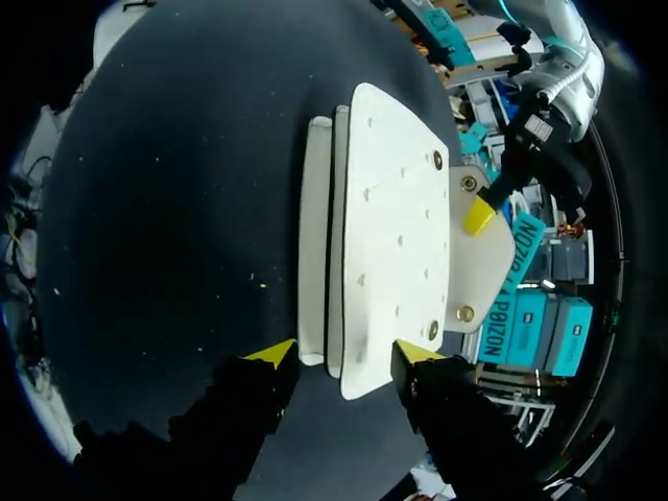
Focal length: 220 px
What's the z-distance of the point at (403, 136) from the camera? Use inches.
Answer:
Approximately 5.3 inches.
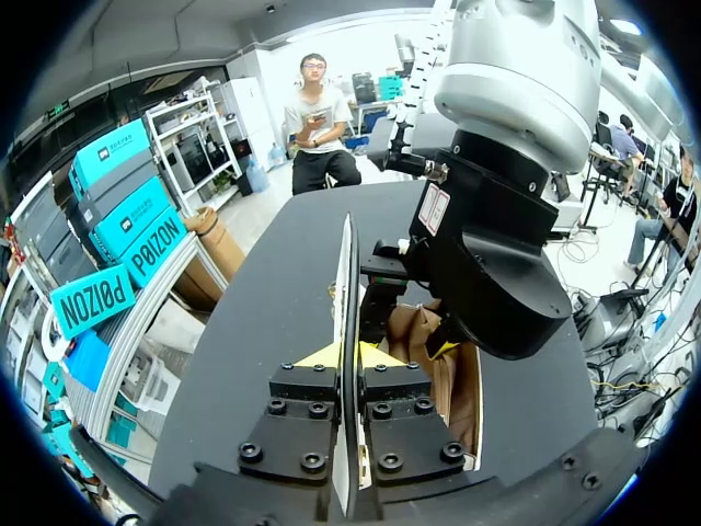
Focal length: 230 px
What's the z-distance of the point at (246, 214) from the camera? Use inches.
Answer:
Approximately 112.0 inches.
